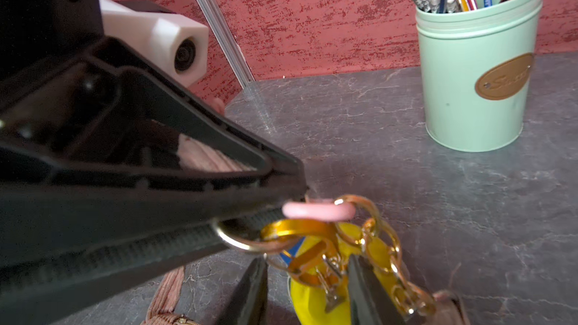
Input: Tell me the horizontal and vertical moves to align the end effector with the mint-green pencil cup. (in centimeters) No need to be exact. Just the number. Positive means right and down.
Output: (+16, -3)
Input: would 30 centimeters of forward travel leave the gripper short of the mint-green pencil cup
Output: No.
